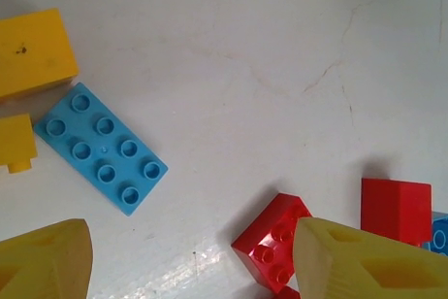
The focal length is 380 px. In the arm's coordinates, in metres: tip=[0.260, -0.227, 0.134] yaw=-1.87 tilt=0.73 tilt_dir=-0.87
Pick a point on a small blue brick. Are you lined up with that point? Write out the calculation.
Small blue brick: at (80, 128)
Where the gripper would land if lowered vertically: (94, 195)
Error right in the picture ≈ -0.010 m
Error up in the picture ≈ 0.033 m
Picture right, in the arm's axes = (cos(yaw), sin(yaw)) = (cos(-1.87), sin(-1.87)) = (-0.295, -0.956)
Picture up, in the arm's axes = (-sin(yaw), cos(yaw)) = (0.956, -0.295)
Move = error right * picture right + error up * picture up = -0.010 * (-0.295, -0.956) + 0.033 * (0.956, -0.295) = (0.034, 0.000) m
New position = tip + move = (0.260, -0.227) + (0.034, 0.000) = (0.294, -0.227) m
Distance to move = sqrt(0.034^2 + 0.000^2) = 0.034 m
Lined up (within 0.02 m)? 0.034 >= 0.02, so no
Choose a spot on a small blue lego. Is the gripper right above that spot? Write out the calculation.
Small blue lego: at (442, 243)
Where the gripper would land if lowered vertically: (94, 195)
Error right in the picture ≈ 0.247 m
Error up in the picture ≈ -0.046 m
Picture right, in the arm's axes = (cos(yaw), sin(yaw)) = (cos(-1.87), sin(-1.87)) = (-0.295, -0.956)
Picture up, in the arm's axes = (-sin(yaw), cos(yaw)) = (0.956, -0.295)
Move = error right * picture right + error up * picture up = 0.247 * (-0.295, -0.956) + (-0.046) * (0.956, -0.295) = (-0.117, -0.223) m
New position = tip + move = (0.260, -0.227) + (-0.117, -0.223) = (0.143, -0.450) m
Distance to move = sqrt((-0.117)^2 + (-0.223)^2) = 0.252 m
Lined up (within 0.02 m)? 0.252 >= 0.02, so no
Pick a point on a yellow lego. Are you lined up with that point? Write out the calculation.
Yellow lego: at (22, 53)
Where the gripper would land if lowered vertically: (94, 195)
Error right in the picture ≈ -0.038 m
Error up in the picture ≈ 0.063 m
Picture right, in the arm's axes = (cos(yaw), sin(yaw)) = (cos(-1.87), sin(-1.87)) = (-0.295, -0.956)
Picture up, in the arm's axes = (-sin(yaw), cos(yaw)) = (0.956, -0.295)
Move = error right * picture right + error up * picture up = -0.038 * (-0.295, -0.956) + 0.063 * (0.956, -0.295) = (0.071, 0.018) m
New position = tip + move = (0.260, -0.227) + (0.071, 0.018) = (0.331, -0.209) m
Distance to move = sqrt(0.071^2 + 0.018^2) = 0.073 m
Lined up (within 0.02 m)? 0.073 >= 0.02, so no
